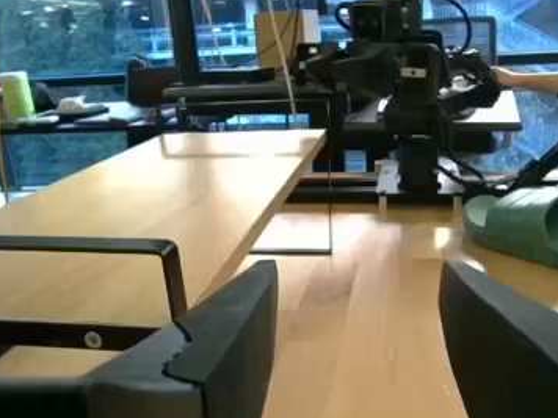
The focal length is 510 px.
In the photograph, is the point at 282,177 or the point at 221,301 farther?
the point at 282,177

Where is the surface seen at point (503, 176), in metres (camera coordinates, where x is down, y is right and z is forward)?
(-0.049, 0.337, 0.734)

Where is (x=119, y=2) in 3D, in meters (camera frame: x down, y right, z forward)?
(-1.225, -0.936, 3.034)

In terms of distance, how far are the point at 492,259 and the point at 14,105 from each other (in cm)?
266.1

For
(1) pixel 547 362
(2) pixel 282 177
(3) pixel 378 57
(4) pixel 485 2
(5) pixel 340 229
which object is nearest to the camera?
(1) pixel 547 362

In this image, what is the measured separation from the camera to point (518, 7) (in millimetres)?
2480

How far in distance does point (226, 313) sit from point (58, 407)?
0.043 metres

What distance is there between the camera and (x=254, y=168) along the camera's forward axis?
432 millimetres

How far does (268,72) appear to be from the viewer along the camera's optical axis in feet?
4.154

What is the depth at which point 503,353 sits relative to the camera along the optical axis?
0.250 feet

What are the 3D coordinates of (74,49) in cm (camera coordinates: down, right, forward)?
(-98.2, -124.7, 317.2)

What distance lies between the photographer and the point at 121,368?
6.2cm

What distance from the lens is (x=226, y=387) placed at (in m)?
0.067

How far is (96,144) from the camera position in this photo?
122.48 inches

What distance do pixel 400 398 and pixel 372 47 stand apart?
1.252 feet

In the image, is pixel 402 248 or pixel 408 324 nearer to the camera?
pixel 408 324

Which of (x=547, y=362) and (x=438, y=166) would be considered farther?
(x=438, y=166)

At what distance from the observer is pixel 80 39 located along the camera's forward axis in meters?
3.149

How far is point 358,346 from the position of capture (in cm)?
42.6

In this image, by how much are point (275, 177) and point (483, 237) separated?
0.306 m

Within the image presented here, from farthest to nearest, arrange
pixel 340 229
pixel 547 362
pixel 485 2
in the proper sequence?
1. pixel 485 2
2. pixel 340 229
3. pixel 547 362

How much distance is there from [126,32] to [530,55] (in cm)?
230.5

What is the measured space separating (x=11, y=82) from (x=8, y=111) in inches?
6.07
